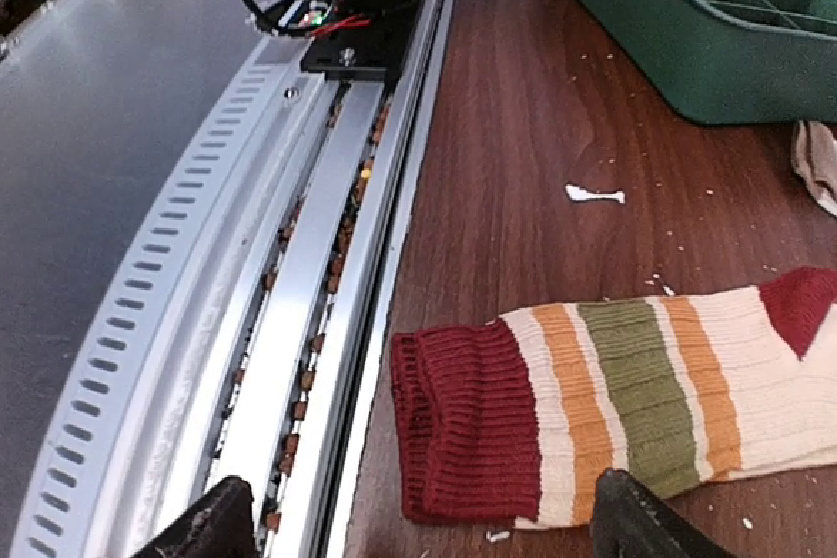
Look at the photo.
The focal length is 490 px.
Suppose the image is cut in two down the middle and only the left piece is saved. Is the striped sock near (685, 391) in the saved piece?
no

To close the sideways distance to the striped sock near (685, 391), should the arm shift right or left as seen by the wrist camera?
right

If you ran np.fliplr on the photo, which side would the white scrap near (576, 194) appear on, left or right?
left

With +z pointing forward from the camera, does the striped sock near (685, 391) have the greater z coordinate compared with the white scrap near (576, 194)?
no

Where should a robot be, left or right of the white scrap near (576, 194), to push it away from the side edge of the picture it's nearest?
right

